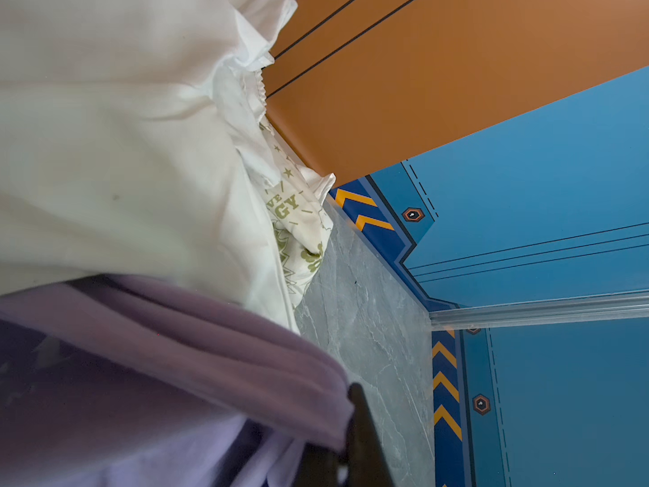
<question>Compare the depth of the spot at (x=286, y=11) and the spot at (x=331, y=213). Which is farther?</question>
<answer>From the camera's viewpoint, the farther of the spot at (x=286, y=11) and the spot at (x=331, y=213) is the spot at (x=331, y=213).</answer>
<question>From the camera, how far is the spot at (x=528, y=90)?</question>
<answer>In camera coordinates, the spot at (x=528, y=90) has a depth of 38.0 cm.</answer>
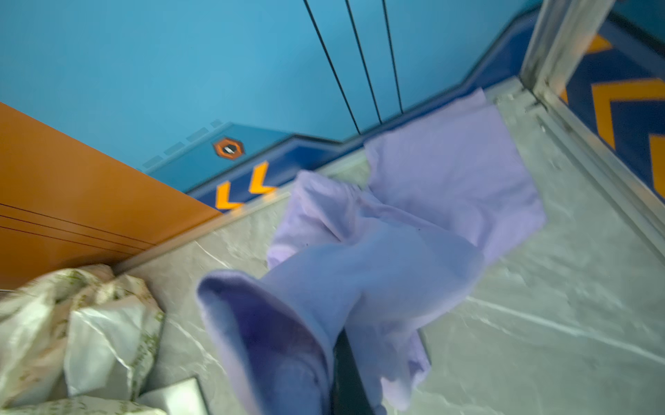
<question>Compare the depth of the spot at (x=315, y=349) and the spot at (x=188, y=375). Which is farther?</question>
<answer>From the camera's viewpoint, the farther of the spot at (x=315, y=349) and the spot at (x=188, y=375) is the spot at (x=188, y=375).</answer>
<question>From the camera, how far is the spot at (x=110, y=18)?</question>
<answer>In camera coordinates, the spot at (x=110, y=18) has a depth of 20.8 cm.</answer>
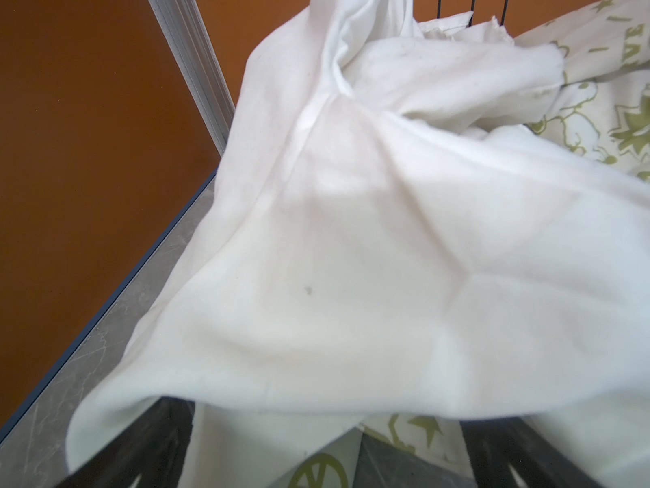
<question>Compare the depth of the spot at (x=77, y=436) and the spot at (x=319, y=461). Which is farther?</question>
<answer>From the camera's viewpoint, the farther of the spot at (x=77, y=436) and the spot at (x=319, y=461) is the spot at (x=319, y=461).</answer>
<question>From the camera, how far is the spot at (x=357, y=121)?</question>
<answer>In camera coordinates, the spot at (x=357, y=121) has a depth of 7.0 cm.</answer>
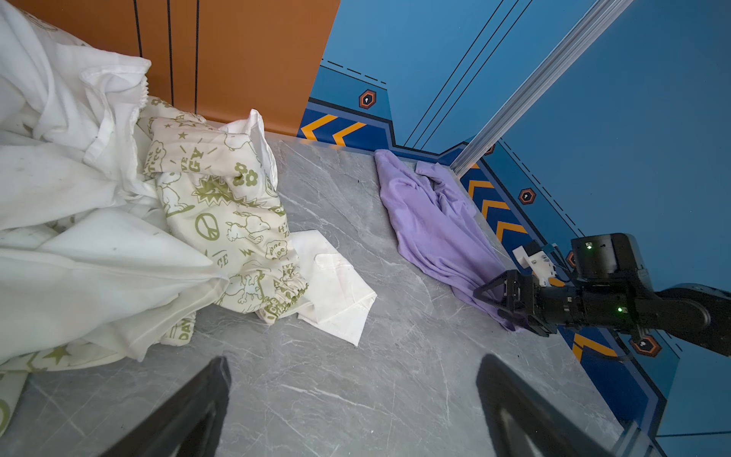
<question>Compare the depth of the spot at (x=121, y=109) and the spot at (x=529, y=233). Which is farther?</question>
<answer>From the camera's viewpoint, the farther of the spot at (x=121, y=109) and the spot at (x=529, y=233) is the spot at (x=529, y=233).</answer>
<question>From the camera, how far is the spot at (x=452, y=291)?</question>
<answer>In camera coordinates, the spot at (x=452, y=291) has a depth of 53.1 cm.</answer>
